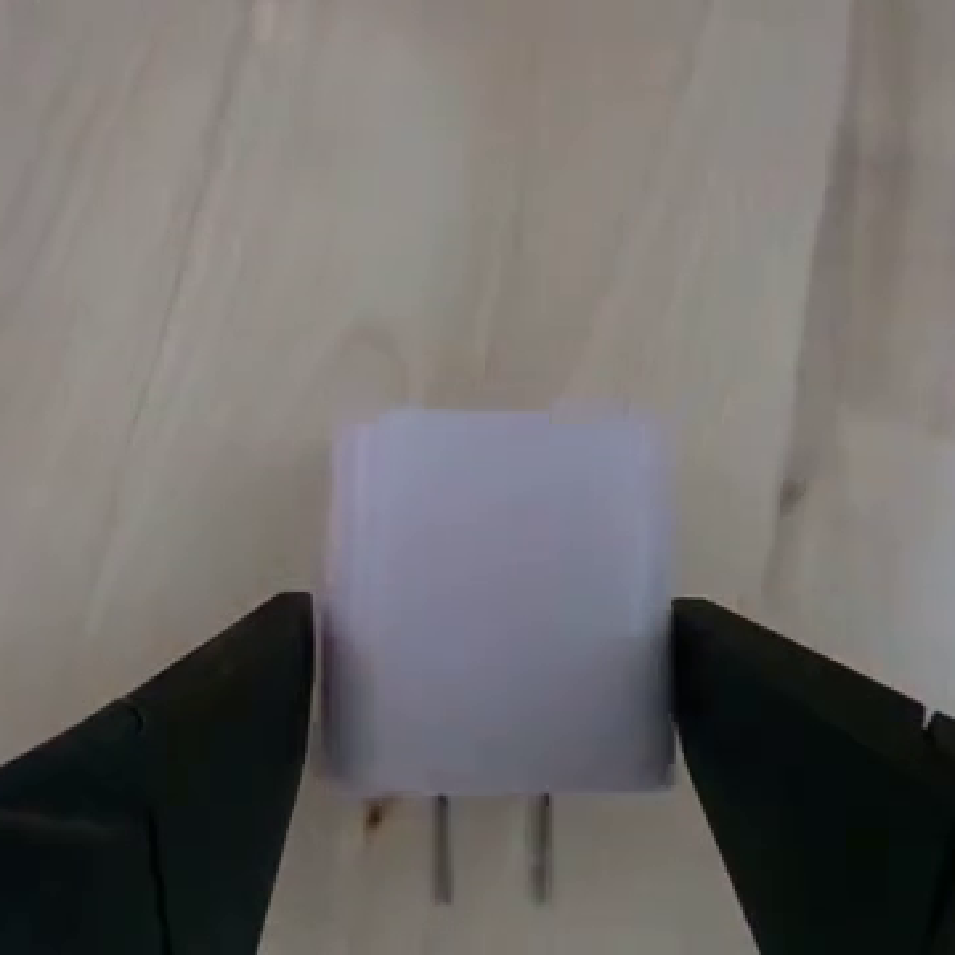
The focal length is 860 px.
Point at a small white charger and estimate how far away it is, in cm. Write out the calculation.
Location: (497, 598)
Edge pixels: (323, 656), (670, 651)
Size in pixels = √((670 - 323)² + (656 - 651)²) = 347 px
Real size ≈ 3.8 cm
Depth = focal length × real size / size in pixels = 860 × 3.8 / 347 = 9.4 cm
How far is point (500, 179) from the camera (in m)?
0.134
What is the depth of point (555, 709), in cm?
9.0
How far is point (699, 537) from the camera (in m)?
0.127
